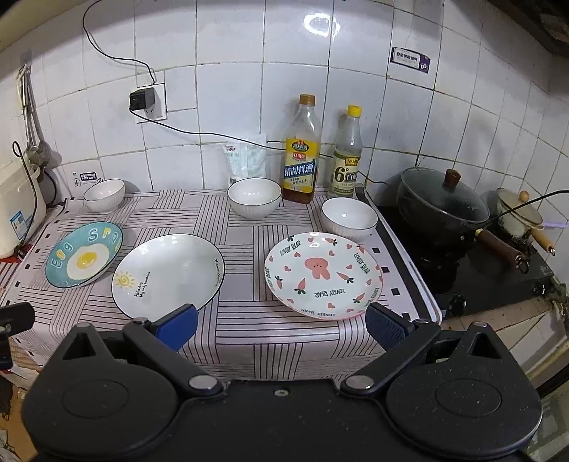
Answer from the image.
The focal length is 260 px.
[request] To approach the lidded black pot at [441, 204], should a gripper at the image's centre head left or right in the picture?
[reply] Right.
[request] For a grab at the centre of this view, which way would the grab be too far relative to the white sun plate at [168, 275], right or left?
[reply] Right.
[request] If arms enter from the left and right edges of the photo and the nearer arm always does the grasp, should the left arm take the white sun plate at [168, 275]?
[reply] Yes.
